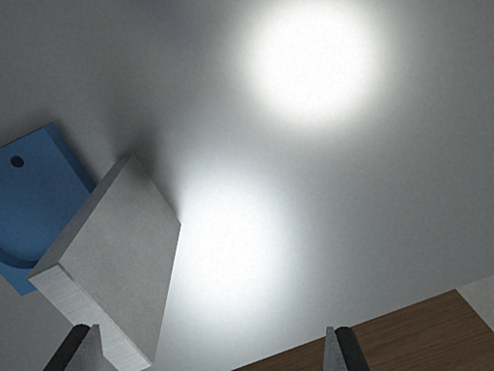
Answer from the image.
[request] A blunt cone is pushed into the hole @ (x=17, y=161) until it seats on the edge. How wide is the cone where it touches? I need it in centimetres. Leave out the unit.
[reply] 0.9
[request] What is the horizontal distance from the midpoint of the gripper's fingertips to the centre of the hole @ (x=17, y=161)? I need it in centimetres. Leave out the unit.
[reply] 13.7
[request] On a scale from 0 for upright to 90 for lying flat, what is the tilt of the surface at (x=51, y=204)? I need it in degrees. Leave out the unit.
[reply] 90
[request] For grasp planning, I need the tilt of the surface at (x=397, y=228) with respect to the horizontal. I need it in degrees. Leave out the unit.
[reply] 0
